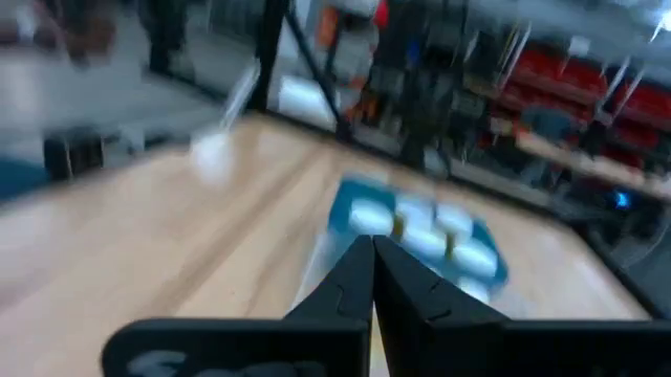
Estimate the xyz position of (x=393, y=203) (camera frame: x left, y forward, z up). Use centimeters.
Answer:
(-6.6, 39.6, -1.6)

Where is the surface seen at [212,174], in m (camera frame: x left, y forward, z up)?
(0.171, 0.465, 0.021)

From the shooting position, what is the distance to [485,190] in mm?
724

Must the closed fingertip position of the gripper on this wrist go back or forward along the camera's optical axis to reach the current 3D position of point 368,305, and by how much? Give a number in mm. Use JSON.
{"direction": "back", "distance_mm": 46}

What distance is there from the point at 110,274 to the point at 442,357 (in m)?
0.299

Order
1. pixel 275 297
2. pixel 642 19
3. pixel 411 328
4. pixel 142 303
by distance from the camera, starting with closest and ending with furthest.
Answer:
pixel 411 328 < pixel 142 303 < pixel 275 297 < pixel 642 19

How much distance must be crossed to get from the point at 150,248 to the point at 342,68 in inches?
102.06

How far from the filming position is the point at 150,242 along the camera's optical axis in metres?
0.315

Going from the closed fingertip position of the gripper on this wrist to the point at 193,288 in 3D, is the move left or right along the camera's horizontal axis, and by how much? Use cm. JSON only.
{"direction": "left", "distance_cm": 13.1}

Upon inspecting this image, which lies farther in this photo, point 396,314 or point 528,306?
point 528,306

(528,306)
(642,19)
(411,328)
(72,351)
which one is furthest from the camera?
(642,19)

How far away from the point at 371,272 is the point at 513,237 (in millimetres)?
590

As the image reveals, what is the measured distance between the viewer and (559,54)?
343.3 centimetres

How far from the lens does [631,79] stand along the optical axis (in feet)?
11.035

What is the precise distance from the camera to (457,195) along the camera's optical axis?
69.2cm

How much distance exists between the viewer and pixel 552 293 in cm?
45.1

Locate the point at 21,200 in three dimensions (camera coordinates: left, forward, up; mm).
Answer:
(294, 313, -10)

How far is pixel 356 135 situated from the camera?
2.431 ft

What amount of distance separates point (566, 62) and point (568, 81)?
0.629 ft

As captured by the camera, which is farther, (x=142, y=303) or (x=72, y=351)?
(x=142, y=303)

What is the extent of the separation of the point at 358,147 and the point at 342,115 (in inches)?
2.93

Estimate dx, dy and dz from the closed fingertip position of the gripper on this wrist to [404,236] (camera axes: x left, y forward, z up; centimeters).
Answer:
(-5.5, 22.2, -2.7)

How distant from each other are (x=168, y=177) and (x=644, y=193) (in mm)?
2778

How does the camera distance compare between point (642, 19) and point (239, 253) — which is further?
point (642, 19)

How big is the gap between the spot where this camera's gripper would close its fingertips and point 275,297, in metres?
0.219

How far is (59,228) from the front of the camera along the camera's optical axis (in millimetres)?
297

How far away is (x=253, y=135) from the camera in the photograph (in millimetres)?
644
